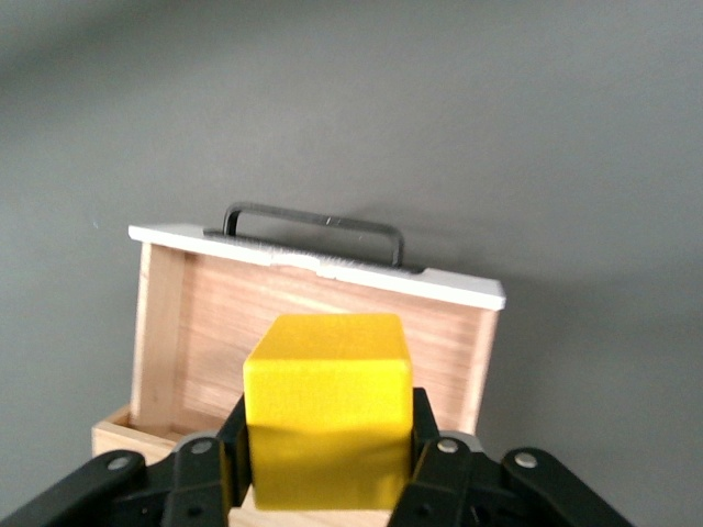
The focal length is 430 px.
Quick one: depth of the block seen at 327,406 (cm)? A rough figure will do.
12

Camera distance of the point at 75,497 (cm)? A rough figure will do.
10

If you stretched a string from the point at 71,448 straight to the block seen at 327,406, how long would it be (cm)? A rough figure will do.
74

